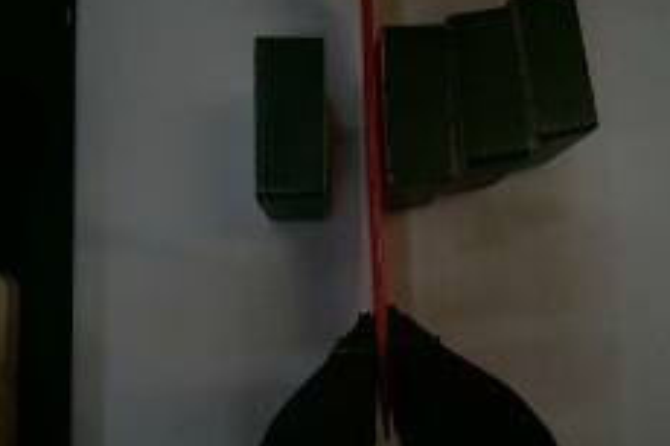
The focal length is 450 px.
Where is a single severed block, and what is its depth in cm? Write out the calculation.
Position in the image: (292, 123)
Edge pixels: (257, 129), (324, 129)
Size in pixels = 324 - 257 = 67 px
Physical size ≈ 1.8 cm
Distance from the camera = focal length × physical size / size in pixels = 450 × 1.8 / 67 = 12.1 cm
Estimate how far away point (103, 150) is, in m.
0.149
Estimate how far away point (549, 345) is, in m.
0.159
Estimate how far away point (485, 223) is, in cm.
15.9
